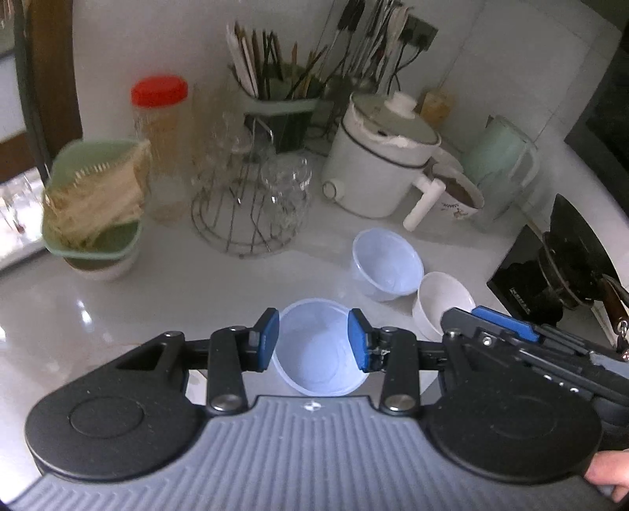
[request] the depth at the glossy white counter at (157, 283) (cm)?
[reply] 34.2 cm
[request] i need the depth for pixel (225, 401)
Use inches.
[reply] 2.4 in
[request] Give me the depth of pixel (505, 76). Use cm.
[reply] 72.2 cm
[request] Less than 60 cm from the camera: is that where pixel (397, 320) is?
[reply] Yep
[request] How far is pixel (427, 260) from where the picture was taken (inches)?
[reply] 20.6 in
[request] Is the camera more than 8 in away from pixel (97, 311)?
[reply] Yep
